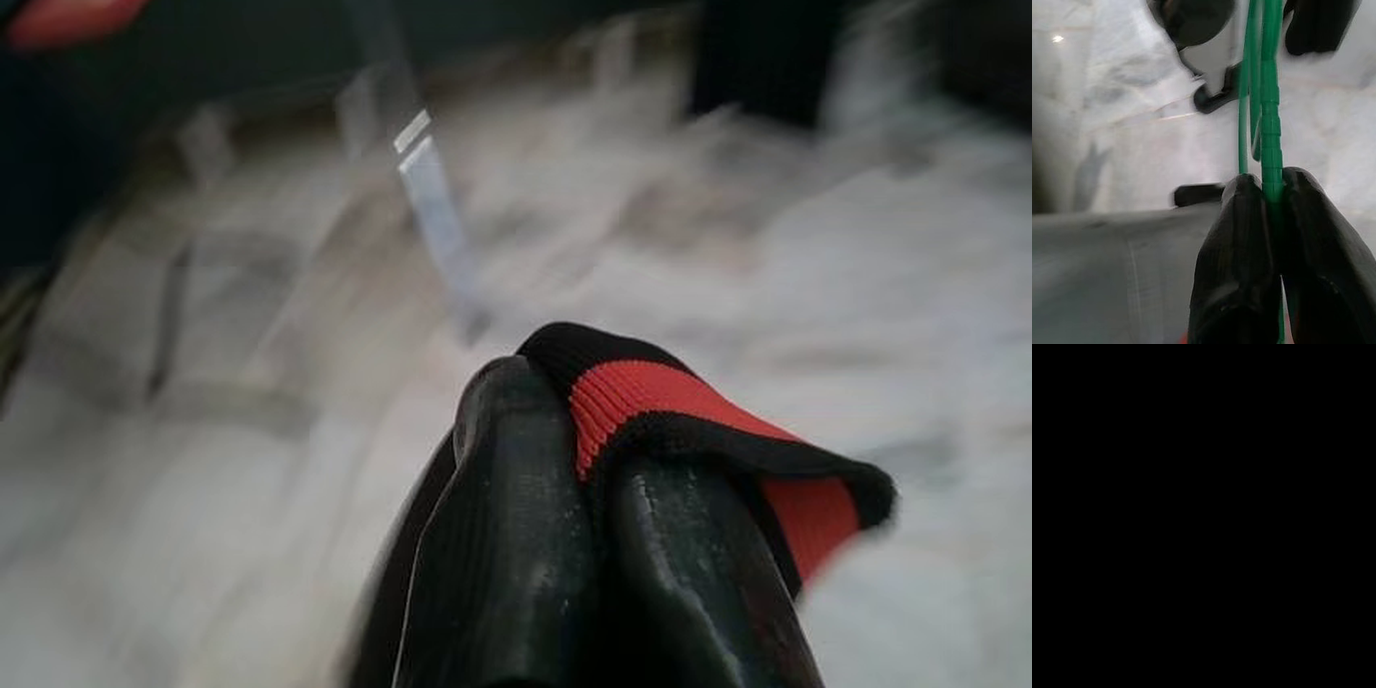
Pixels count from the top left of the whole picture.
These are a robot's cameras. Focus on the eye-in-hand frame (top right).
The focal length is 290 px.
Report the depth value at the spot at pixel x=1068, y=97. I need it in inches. roughly 36.2 in
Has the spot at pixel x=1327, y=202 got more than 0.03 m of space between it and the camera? yes
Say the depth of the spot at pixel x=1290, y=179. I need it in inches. roughly 3.1 in
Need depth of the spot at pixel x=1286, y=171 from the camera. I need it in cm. roughly 8.2 cm
